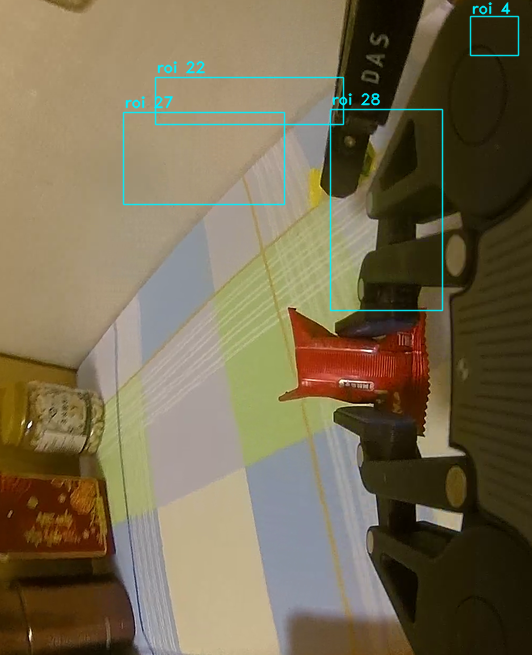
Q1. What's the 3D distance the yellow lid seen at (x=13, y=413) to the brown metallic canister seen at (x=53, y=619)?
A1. The actual distance between the yellow lid seen at (x=13, y=413) and the brown metallic canister seen at (x=53, y=619) is close to 267 millimeters.

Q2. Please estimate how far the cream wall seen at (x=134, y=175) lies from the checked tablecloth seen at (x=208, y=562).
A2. From the cream wall seen at (x=134, y=175) to the checked tablecloth seen at (x=208, y=562) it is 396 millimeters.

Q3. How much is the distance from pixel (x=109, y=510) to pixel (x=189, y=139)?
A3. In the real scene, pixel (x=109, y=510) and pixel (x=189, y=139) are separated by 456 millimeters, point to point.

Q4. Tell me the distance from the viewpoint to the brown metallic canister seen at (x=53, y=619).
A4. The brown metallic canister seen at (x=53, y=619) is at a depth of 303 millimeters.

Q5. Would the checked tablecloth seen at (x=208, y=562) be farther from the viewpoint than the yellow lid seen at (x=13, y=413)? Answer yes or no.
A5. no

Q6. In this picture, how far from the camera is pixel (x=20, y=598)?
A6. The z-distance from the camera to pixel (x=20, y=598) is 298 millimeters.

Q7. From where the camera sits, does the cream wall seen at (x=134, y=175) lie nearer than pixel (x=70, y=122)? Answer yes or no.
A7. no

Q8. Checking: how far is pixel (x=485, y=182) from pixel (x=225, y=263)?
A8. Straight-line distance, pixel (x=485, y=182) to pixel (x=225, y=263): 355 millimeters.

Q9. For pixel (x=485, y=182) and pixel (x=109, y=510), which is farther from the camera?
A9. As for pixel (x=485, y=182) and pixel (x=109, y=510), the farther away is pixel (x=109, y=510).

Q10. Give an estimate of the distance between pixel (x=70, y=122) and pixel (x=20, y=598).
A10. The distance from pixel (x=70, y=122) to pixel (x=20, y=598) is 509 millimeters.

